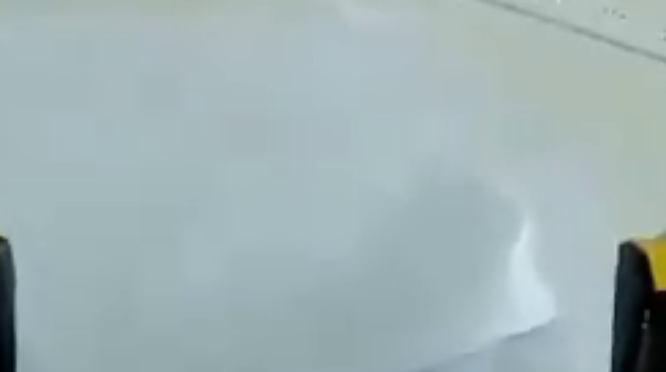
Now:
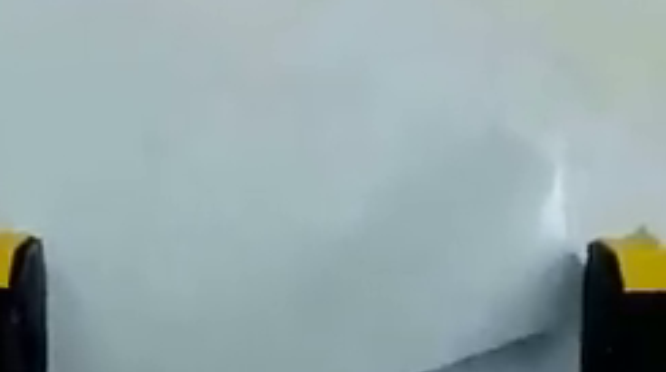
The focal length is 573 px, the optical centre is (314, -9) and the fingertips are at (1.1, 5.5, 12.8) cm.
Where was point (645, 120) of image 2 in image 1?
[599, 175]
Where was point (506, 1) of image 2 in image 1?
[486, 60]
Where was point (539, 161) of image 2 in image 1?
[507, 213]
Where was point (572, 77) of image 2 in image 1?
[539, 134]
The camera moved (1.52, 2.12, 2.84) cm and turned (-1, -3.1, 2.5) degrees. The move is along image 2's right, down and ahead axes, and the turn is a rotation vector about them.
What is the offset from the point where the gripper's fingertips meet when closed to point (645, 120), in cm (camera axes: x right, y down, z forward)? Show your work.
Same point in image 1: (599, 175)
Lens distortion: too large to triangulate
Estimated depth ≈ 15.8 cm
Right of the camera ≈ 10.6 cm
Down from the camera ≈ 4.2 cm
Offset = (right, down, depth) − fingertips = (10.6, 4.2, 15.8) − (1.1, 5.5, 12.8) = (9.5, -1.3, 3.0) cm
Would the fingertips close on that exact spot? no
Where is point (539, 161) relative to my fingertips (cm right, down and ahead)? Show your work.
Same point in image 1: (507, 213)
Lens distortion: too large to triangulate
Estimated depth ≈ 14.5 cm
Right of the camera ≈ 6.2 cm
Down from the camera ≈ 4.7 cm
Offset = (right, down, depth) − fingertips = (6.2, 4.7, 14.5) − (1.1, 5.5, 12.8) = (5.1, -0.8, 1.7) cm
Would the fingertips close on that exact spot? no
